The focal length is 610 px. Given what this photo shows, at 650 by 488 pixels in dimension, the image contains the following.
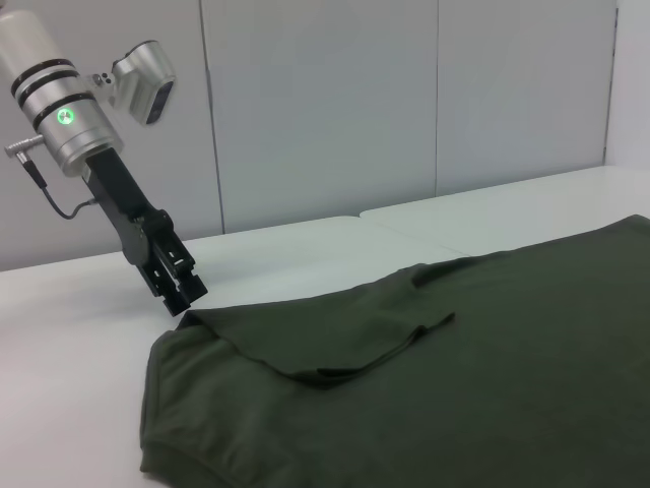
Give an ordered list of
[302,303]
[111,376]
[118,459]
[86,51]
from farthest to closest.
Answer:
[86,51] > [302,303] > [111,376] > [118,459]

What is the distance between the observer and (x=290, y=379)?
0.443m

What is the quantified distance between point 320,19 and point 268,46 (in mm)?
90

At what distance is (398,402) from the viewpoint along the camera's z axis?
1.347 ft

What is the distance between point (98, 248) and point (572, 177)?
0.829 metres

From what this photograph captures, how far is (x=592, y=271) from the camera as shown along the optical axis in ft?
2.085

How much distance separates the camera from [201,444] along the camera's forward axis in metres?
0.370

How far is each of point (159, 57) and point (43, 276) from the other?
0.320 m

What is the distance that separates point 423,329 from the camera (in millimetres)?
517

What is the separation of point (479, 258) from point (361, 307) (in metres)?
0.190

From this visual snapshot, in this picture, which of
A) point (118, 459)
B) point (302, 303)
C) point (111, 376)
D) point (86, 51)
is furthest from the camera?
point (86, 51)

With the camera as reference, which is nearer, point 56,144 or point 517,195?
point 56,144

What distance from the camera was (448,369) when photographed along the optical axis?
45.1cm

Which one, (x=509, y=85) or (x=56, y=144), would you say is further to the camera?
(x=509, y=85)

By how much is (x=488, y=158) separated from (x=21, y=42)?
801mm

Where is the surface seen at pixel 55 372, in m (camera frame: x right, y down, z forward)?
(-0.220, 0.101, 0.495)

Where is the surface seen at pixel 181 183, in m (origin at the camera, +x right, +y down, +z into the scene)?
(-0.211, -0.087, 0.867)

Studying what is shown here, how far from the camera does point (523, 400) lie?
408 millimetres

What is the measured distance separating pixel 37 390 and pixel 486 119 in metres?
0.864

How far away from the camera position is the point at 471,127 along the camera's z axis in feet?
3.551

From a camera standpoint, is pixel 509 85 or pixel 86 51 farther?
pixel 509 85

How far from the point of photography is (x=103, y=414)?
1.417 ft

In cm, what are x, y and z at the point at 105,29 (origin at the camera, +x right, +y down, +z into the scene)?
(-28.2, -26.9, 77.6)
